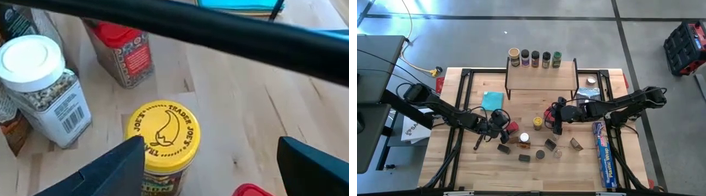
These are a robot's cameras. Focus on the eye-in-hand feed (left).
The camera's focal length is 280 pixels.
Less than 140 mm from the camera: is that where the yellow-lidded jar near [162, 137] is? True or false?
false

What's the z-distance of point [279, 192] from the camera? Give it in mm. Number only.
270

Does point [265, 130] sit beyond the 160 mm mark from the camera? True or false?
true

